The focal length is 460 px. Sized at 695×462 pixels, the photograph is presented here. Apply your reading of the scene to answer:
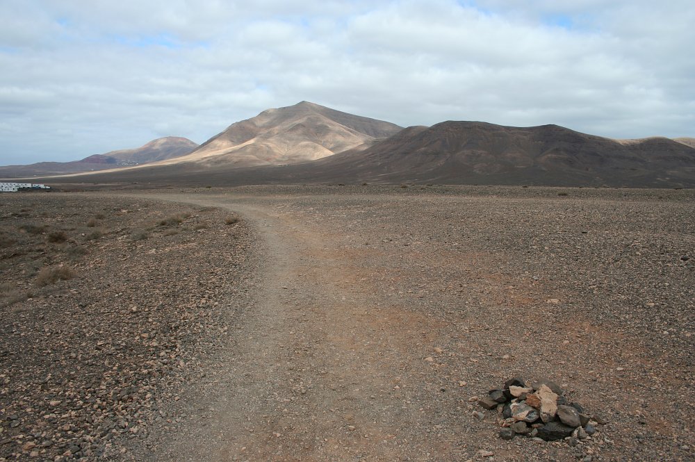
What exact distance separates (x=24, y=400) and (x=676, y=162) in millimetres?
96889

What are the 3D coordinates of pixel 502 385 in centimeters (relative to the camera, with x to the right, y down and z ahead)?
(182, 182, 544)

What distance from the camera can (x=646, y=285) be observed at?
319 inches

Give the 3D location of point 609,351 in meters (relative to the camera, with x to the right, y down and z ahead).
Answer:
(3.48, 1.61, 6.12)

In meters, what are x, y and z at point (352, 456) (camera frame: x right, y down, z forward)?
(0.05, 2.15, 4.39)

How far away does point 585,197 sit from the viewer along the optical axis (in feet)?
69.9

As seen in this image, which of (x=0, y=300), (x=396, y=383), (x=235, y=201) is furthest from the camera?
(x=235, y=201)

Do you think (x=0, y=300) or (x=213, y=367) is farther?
(x=0, y=300)

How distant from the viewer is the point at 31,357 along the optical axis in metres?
6.61

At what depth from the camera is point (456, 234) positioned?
1315 centimetres

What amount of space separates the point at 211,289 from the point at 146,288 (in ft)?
5.14

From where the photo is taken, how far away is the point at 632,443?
4.33 metres

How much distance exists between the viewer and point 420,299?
8.38 metres

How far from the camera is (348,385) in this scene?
562cm

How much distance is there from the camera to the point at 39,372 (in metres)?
6.10

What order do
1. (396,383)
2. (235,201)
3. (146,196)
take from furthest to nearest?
1. (146,196)
2. (235,201)
3. (396,383)

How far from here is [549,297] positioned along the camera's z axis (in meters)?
8.02

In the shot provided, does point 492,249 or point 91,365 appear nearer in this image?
point 91,365

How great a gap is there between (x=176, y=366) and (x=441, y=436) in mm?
3606

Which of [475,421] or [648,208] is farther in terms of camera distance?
[648,208]

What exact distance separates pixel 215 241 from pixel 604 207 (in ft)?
44.1

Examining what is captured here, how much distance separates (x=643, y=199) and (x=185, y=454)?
835 inches

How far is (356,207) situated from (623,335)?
47.4 feet
